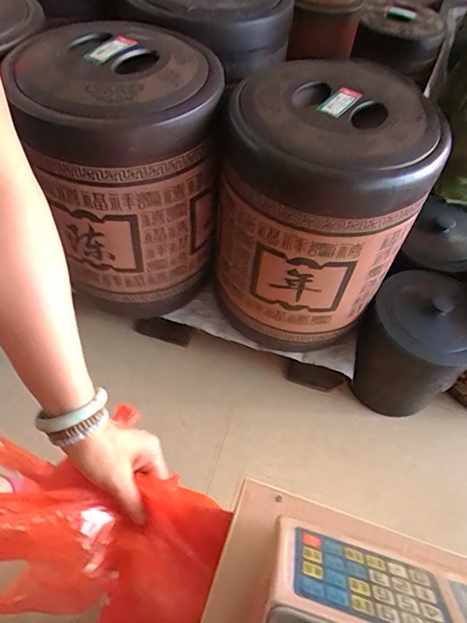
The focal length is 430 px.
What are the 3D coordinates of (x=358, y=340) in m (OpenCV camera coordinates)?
(0.310, 0.072, 1.077)

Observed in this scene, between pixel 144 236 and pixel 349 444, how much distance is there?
710 millimetres

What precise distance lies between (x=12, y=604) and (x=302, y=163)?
617 mm

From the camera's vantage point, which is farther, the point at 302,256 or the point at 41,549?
the point at 302,256

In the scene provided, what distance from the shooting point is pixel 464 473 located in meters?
1.07

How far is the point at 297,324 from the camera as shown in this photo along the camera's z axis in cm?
93.9

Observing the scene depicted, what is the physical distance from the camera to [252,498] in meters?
0.40

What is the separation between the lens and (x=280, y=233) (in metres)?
0.74

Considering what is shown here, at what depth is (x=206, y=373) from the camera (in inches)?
44.02

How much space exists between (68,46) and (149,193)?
292 mm

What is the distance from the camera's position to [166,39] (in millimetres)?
771

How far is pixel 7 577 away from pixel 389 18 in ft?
4.27

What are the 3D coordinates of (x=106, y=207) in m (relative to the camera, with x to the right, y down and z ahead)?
(-0.221, -0.182, 0.760)

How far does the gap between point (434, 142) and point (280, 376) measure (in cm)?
66.0

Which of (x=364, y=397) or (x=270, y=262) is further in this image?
(x=364, y=397)

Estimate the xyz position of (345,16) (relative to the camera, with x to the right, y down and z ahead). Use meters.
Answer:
(0.275, -0.727, 1.070)

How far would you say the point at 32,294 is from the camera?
34.7 centimetres

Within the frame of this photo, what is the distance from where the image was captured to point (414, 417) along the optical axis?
1.15m

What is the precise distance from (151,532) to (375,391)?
86.5 centimetres

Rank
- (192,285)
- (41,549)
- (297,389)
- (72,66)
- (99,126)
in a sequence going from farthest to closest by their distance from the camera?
(297,389)
(192,285)
(72,66)
(99,126)
(41,549)

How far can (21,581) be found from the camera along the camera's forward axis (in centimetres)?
38.0

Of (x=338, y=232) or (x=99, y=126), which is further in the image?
(x=338, y=232)

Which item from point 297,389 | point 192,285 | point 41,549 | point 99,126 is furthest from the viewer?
point 297,389
